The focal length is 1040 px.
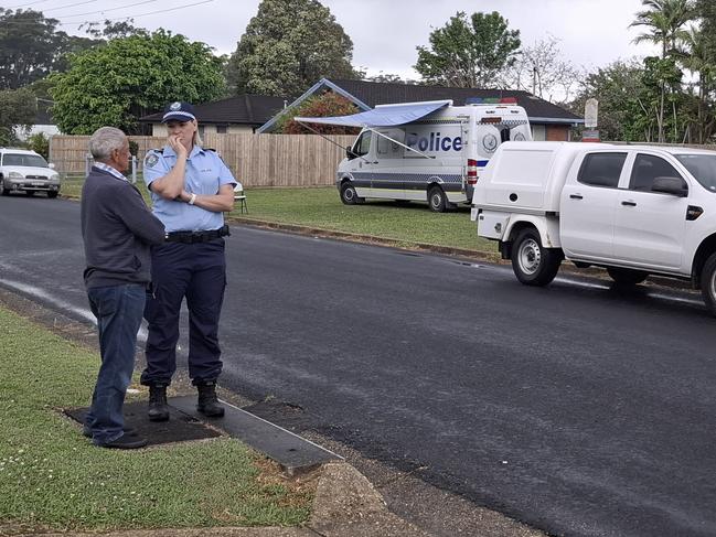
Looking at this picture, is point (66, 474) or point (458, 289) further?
point (458, 289)

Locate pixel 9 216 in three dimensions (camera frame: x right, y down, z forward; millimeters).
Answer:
(-8239, -1226, 24582)

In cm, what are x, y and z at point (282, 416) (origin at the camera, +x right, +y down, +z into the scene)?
(-52, 102, 716)

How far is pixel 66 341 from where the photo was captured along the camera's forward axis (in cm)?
942

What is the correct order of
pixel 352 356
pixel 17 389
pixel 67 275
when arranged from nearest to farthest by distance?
pixel 17 389, pixel 352 356, pixel 67 275

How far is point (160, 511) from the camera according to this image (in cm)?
478

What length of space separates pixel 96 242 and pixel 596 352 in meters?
5.02

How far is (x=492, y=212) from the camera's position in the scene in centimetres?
1426

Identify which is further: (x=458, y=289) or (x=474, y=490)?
(x=458, y=289)

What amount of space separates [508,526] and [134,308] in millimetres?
2393

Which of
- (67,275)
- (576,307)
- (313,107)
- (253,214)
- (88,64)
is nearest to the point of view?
(576,307)

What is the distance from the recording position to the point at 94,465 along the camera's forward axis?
5.37m

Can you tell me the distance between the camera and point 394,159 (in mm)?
27874

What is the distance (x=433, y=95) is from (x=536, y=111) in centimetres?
504

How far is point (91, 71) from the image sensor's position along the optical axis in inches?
2200

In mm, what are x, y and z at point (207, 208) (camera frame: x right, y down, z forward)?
(-920, -365, 6375)

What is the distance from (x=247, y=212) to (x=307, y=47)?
4258cm

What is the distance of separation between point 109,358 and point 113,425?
0.37 meters

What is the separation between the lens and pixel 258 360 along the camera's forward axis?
29.6 ft

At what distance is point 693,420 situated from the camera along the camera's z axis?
6944mm

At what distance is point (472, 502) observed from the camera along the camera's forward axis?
5.49m

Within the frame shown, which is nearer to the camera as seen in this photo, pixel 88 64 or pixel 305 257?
pixel 305 257

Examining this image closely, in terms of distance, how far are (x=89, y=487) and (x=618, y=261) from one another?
8765 mm
